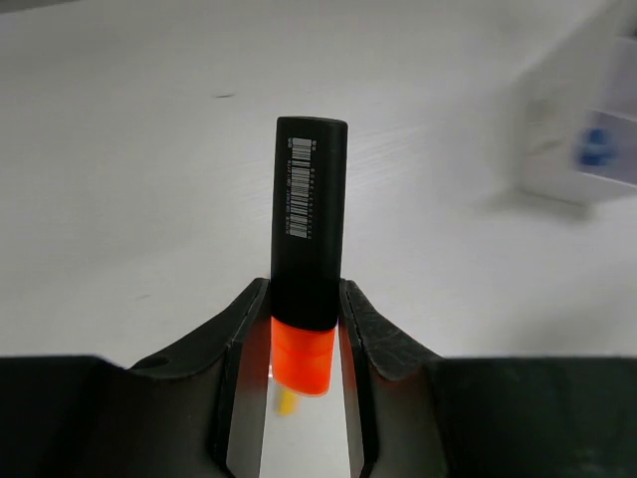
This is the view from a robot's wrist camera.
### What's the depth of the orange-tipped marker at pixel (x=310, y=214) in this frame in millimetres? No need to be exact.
Roughly 120 millimeters

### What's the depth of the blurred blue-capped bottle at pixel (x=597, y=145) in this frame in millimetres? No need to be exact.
Roughly 313 millimeters

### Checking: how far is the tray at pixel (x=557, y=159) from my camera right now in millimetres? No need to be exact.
Roughly 356 millimeters

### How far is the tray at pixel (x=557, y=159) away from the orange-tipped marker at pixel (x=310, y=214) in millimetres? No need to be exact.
Roughly 331 millimeters

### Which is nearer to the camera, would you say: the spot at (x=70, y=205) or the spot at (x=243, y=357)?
The spot at (x=243, y=357)

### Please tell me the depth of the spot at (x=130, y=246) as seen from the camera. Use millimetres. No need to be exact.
Roughly 324 millimeters

